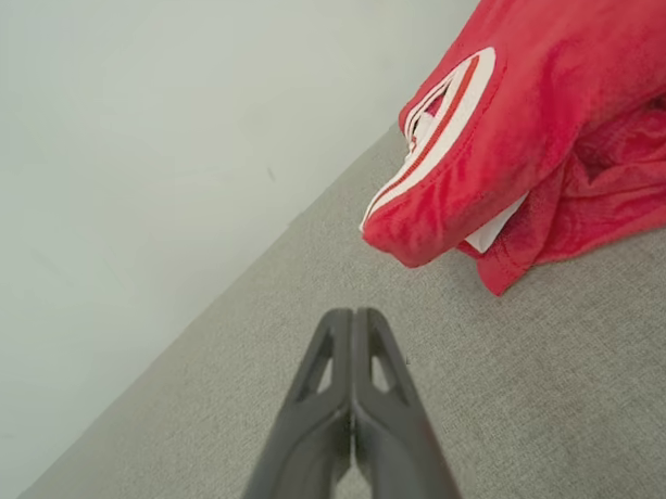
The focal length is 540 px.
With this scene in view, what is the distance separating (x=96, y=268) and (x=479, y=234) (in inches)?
21.97

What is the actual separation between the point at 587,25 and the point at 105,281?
0.622 m

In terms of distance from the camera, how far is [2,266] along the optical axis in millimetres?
644

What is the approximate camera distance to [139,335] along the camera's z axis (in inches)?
28.26

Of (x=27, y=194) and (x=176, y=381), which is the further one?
(x=27, y=194)

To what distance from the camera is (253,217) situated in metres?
0.648

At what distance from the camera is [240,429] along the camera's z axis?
319mm

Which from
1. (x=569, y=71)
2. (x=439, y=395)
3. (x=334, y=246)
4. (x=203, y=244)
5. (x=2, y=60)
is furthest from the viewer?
(x=203, y=244)

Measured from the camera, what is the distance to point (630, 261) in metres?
0.195

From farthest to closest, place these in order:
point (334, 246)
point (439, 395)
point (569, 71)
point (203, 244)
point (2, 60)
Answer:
point (203, 244), point (2, 60), point (334, 246), point (439, 395), point (569, 71)

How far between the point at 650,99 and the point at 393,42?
416 mm

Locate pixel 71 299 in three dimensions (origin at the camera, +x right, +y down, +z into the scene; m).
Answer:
(-0.324, 0.063, 0.679)

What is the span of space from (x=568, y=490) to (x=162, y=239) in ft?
1.846

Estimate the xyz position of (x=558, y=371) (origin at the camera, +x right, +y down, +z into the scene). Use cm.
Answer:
(8.4, 4.6, 19.2)

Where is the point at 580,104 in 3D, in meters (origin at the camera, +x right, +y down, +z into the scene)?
(0.084, -0.049, 0.177)

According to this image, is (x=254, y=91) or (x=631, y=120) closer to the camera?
(x=631, y=120)

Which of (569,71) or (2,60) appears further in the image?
(2,60)

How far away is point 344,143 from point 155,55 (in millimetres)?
212

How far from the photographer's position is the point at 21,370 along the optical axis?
72.8cm

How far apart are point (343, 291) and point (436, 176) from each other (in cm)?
14.2

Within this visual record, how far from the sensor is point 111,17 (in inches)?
20.51

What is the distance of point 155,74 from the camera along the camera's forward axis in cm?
55.1

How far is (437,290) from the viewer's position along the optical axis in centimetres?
26.2
